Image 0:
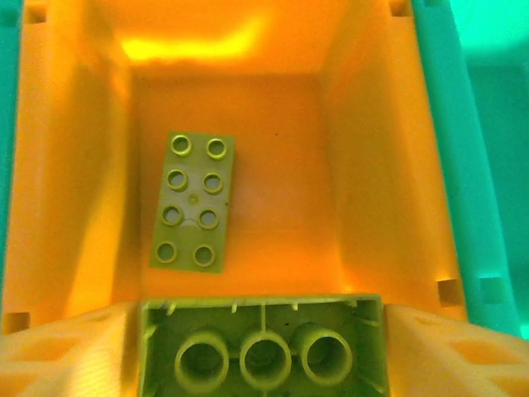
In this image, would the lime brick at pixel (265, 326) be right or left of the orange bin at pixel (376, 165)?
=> left
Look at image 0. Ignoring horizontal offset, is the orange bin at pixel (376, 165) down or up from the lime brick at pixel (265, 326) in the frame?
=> up
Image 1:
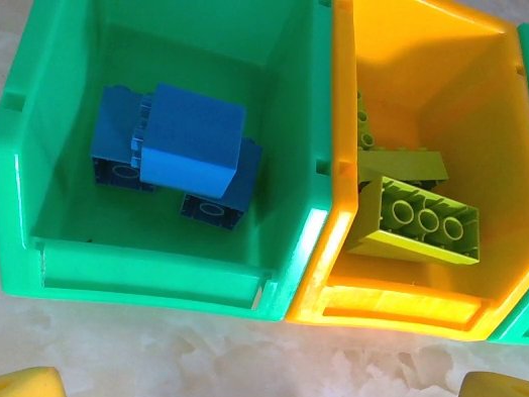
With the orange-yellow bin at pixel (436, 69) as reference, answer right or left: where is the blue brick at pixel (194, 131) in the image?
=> left
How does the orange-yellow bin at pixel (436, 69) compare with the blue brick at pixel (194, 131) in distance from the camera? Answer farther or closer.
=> farther
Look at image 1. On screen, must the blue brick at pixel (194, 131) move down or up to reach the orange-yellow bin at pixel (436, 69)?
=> up
